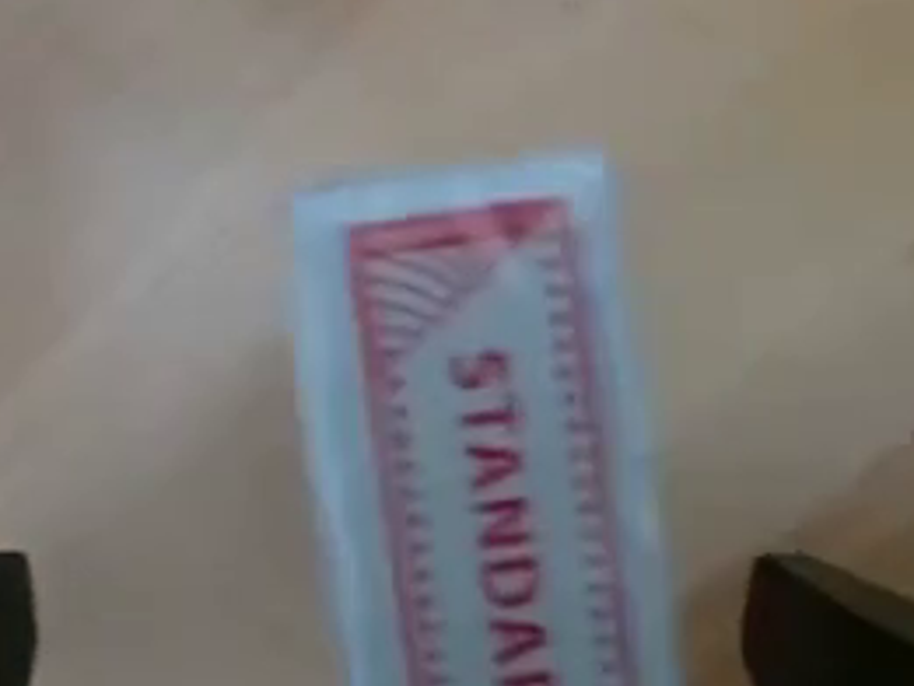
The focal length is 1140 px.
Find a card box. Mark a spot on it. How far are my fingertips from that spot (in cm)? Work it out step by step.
Where the fingertips would meet: at (406, 612), depth ≈ 11.0 cm
Card box: at (506, 579), depth ≈ 12.8 cm
Forward = object depth - fingertip depth = 12.8 - 11.0 = 1.8 cm
Right of the fingertips ≈ 1.3 cm
Down from the fingertips ≈ 0.0 cm
Straight-line distance = √(forward² + right² + down²) = √(1.8² + 1.3² + 0.0²) = 2.2 cm
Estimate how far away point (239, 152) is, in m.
0.13
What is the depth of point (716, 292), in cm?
12.6
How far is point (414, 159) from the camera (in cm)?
12.6
